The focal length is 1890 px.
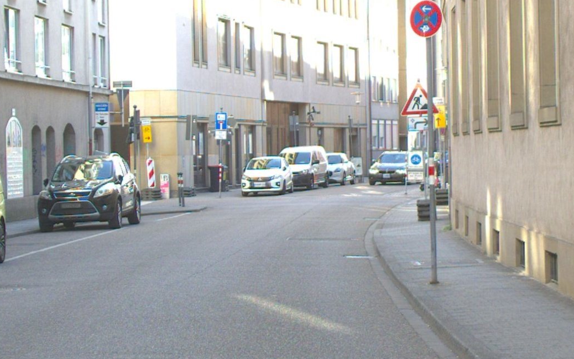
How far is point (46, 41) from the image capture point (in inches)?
1901

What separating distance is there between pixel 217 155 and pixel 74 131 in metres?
23.1

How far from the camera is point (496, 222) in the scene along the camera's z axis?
2857cm

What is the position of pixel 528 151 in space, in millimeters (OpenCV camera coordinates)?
(2974, -338, 23439)

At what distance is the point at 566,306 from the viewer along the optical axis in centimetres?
1743

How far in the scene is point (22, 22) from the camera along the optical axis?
1796 inches

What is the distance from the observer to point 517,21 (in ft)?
79.7

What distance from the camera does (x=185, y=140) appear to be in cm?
7090

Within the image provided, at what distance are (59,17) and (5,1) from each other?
6456 millimetres

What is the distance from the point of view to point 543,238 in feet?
71.4

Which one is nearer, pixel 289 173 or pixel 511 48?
pixel 511 48

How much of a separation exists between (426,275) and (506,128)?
12.3 ft

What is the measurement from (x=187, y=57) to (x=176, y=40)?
0.78m

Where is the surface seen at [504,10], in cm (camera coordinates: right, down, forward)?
(295, -228, 2589)

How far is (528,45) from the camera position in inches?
911

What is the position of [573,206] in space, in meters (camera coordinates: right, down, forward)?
(2.90, 0.27, 19.31)

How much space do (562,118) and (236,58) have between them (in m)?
57.9

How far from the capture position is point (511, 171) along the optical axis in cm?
2558

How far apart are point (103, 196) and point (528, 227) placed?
1972 cm
